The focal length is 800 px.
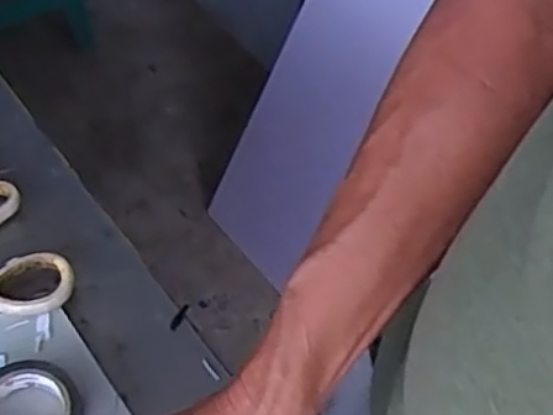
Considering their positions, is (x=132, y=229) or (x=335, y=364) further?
(x=132, y=229)

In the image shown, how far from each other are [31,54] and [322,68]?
673mm

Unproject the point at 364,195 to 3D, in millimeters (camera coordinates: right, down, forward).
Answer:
(38, -5, 348)

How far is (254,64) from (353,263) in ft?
4.540

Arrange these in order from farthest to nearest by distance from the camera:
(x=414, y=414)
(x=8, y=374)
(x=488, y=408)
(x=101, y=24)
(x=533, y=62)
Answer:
(x=101, y=24), (x=8, y=374), (x=533, y=62), (x=414, y=414), (x=488, y=408)

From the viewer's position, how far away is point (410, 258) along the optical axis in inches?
13.82

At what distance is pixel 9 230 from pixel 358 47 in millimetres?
743

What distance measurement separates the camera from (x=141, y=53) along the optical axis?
1680mm

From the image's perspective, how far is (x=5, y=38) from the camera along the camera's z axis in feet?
5.012

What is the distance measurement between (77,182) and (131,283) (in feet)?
0.310

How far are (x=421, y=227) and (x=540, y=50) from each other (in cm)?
8.9

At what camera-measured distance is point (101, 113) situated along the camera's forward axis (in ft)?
5.264

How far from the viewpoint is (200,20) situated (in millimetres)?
1724

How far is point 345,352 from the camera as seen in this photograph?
35.4cm

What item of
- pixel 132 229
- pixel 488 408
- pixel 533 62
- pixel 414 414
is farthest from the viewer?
pixel 132 229

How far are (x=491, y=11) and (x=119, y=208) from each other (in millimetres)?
1198

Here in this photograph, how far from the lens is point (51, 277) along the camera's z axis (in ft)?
1.624

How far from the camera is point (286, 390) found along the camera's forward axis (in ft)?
1.123

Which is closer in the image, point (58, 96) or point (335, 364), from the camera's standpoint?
point (335, 364)

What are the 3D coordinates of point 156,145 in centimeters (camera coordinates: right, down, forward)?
(-23.7, -12.3, 156.1)

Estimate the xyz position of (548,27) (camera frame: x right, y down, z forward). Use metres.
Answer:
(0.113, -0.075, 0.339)

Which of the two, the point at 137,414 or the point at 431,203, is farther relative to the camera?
the point at 137,414

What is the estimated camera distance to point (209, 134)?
1.569m
